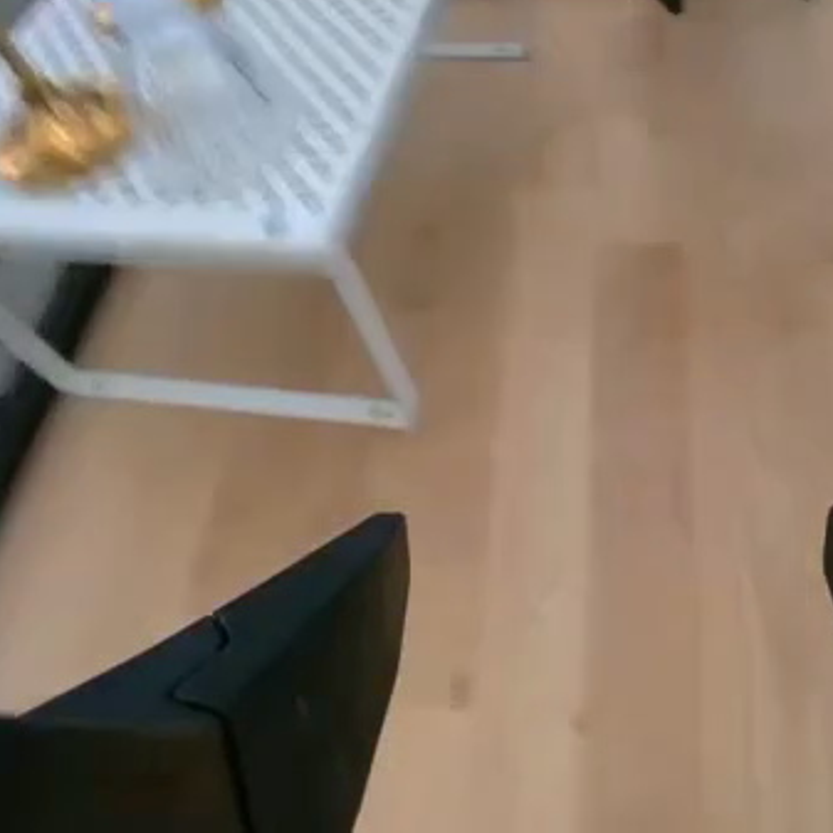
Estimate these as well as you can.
Prompt: How far sideways must you move the gripper to be aligned with the brass holder at (70, 129) in mm? Reply in plain English.
Response: 203 mm to the left to line up with the brass holder at (70, 129).

Prompt: In the direction the fingers point, how far is the brass holder at (70, 129) ahead of the jaws in mm? Tell me briefly.
Response: 248 mm in the pointing direction.

